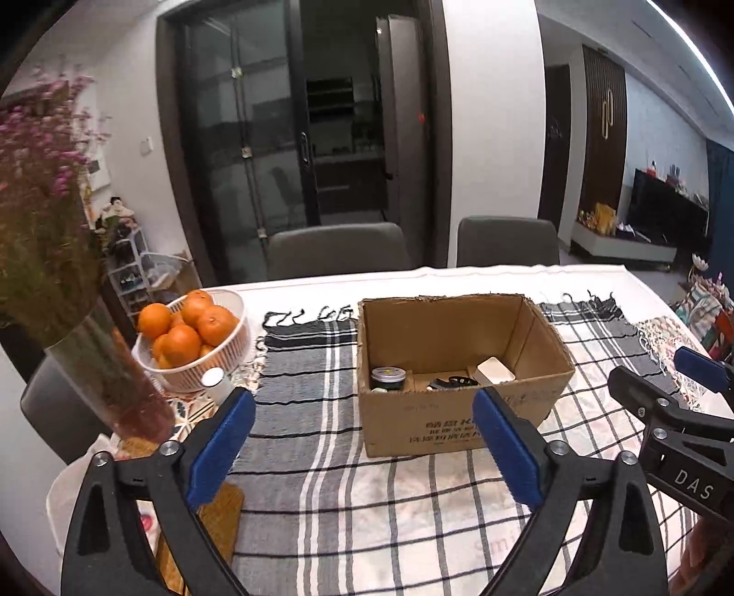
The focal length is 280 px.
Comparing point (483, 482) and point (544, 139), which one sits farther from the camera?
point (544, 139)

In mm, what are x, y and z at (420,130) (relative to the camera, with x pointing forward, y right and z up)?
(1350, 326, 1038)

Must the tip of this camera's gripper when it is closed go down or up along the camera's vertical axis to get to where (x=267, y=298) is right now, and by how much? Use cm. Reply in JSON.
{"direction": "up", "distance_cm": 6.8}

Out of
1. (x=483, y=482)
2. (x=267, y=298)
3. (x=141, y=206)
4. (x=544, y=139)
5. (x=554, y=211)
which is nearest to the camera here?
(x=483, y=482)

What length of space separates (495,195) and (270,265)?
129.4 centimetres

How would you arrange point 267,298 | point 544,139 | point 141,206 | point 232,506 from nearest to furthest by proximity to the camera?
point 232,506 → point 267,298 → point 544,139 → point 141,206

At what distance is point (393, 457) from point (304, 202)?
57.63 inches

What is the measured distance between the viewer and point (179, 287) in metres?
1.420

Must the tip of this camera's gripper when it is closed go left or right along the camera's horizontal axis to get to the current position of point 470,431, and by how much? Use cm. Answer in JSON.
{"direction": "right", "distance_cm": 12.2}

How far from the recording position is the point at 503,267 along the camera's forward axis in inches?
27.78

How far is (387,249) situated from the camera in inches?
28.08

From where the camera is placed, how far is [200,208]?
4.769 feet

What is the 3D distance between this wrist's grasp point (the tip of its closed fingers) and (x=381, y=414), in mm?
145

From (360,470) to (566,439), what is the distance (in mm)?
303

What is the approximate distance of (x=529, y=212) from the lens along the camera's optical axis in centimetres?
142.2

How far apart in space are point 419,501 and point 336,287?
1.665 ft

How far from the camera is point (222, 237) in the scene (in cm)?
159.1

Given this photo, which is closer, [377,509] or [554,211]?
[377,509]

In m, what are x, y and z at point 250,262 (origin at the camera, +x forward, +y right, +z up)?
(1.708, -0.736, 0.317)

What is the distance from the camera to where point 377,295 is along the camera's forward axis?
0.635m

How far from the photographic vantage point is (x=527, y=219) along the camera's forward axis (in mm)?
747

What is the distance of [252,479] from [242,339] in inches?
10.08

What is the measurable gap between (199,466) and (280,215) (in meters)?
1.647

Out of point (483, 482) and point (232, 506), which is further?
point (483, 482)

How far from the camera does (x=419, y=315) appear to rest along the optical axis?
366 millimetres

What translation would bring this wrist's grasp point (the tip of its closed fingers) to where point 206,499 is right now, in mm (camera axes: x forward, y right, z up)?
(-70, -47, -22)

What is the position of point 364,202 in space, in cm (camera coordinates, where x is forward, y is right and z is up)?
(305.0, 0.7, 124.7)
